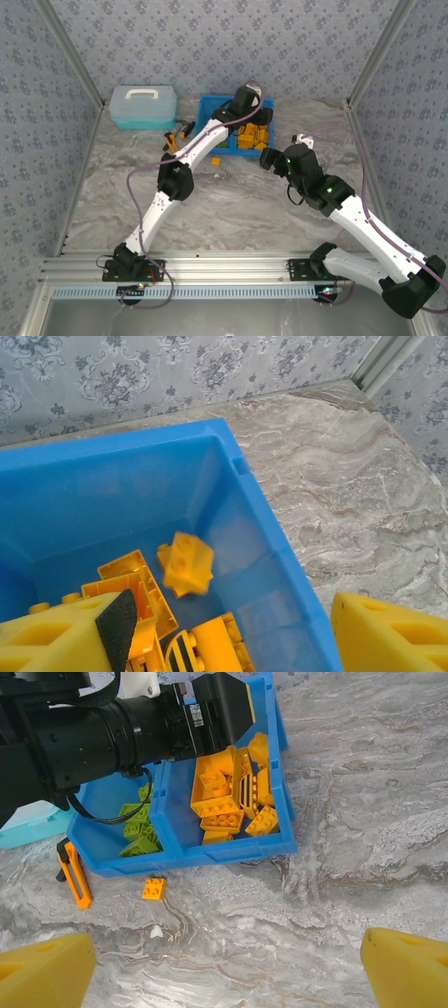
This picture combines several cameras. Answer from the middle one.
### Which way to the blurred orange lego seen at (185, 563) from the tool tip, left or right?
left

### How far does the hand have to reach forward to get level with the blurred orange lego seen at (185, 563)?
9.7 cm

